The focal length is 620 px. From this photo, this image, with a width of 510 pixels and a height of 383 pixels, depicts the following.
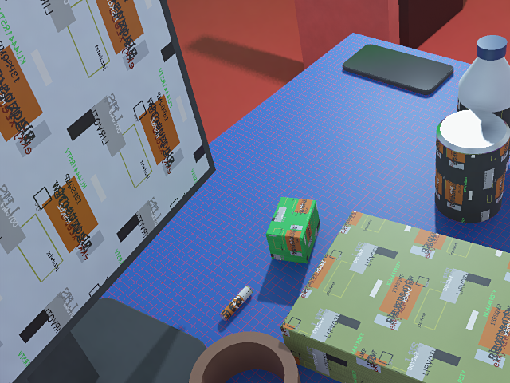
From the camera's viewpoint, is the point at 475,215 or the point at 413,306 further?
the point at 475,215

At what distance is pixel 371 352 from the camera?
538 mm

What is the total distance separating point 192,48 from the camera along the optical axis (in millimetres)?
2881

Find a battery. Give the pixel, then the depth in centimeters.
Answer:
(236,303), 66.6 centimeters

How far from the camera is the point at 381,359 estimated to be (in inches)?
20.92

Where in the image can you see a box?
(293, 230)

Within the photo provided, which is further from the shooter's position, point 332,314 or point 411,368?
point 332,314

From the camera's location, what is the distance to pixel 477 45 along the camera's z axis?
659 mm

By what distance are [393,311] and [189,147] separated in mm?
260

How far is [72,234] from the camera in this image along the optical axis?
0.532 meters

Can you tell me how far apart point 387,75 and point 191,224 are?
384mm

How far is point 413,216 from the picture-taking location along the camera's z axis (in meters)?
0.725

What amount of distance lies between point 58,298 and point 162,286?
188mm

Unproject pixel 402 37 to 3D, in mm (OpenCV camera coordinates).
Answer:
(588, -617, 2476)

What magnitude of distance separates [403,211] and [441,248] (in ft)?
0.426

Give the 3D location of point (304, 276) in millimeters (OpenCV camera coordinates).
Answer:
(55, 94, 688)

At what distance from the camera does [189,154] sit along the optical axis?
64.3 centimetres

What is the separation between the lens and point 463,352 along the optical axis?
20.57 inches

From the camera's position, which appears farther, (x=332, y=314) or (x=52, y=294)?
(x=332, y=314)
